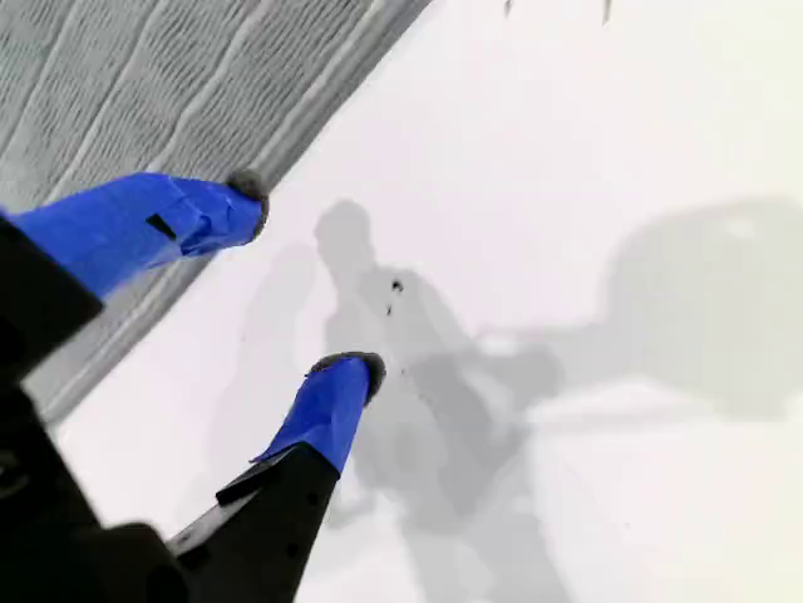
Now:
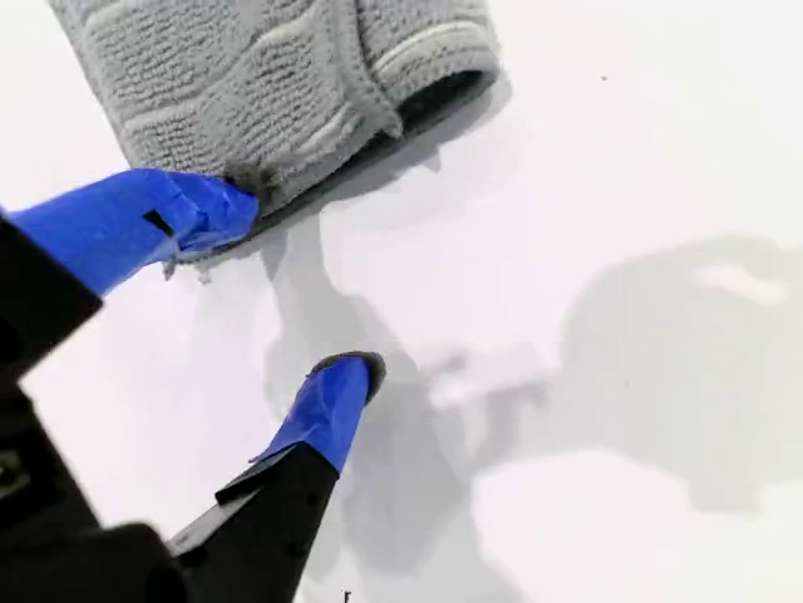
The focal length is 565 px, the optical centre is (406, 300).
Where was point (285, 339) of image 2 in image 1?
[140, 489]
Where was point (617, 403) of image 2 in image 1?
hidden
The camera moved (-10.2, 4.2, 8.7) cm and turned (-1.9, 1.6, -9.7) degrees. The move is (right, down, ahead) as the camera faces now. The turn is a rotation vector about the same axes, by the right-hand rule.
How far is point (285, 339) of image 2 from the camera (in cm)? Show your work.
Match in image 1: (140, 489)
Lens distortion: small
Without the rotation = (140, 489) rotated by (1.9, -1.6, 9.7) degrees = (96, 422)
Disparity in x = 96 − 285 = -189 px
Pixels from centre = 96 − 406 = -310 px
Depth = (focal length × move right − pixels from centre × move ahead) ÷ disparity = (565 × (-10.2) − (-310) × 8.7) ÷ (-189) = (-5763 − (-2697)) ÷ (-189) = -3066 ÷ (-189) = 16.2 cm
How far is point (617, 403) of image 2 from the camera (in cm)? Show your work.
Match in image 1: hidden, so can't triangulate
Estimated depth ≈ 12.6 cm
